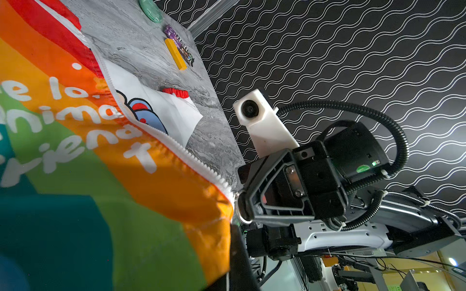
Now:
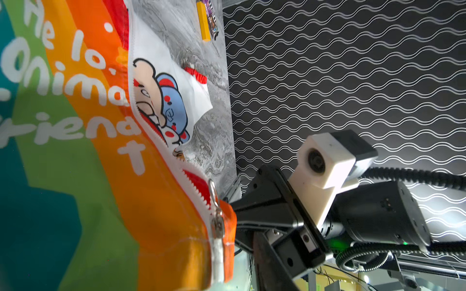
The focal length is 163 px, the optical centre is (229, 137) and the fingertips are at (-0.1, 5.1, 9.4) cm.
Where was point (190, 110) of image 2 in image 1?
[175, 127]
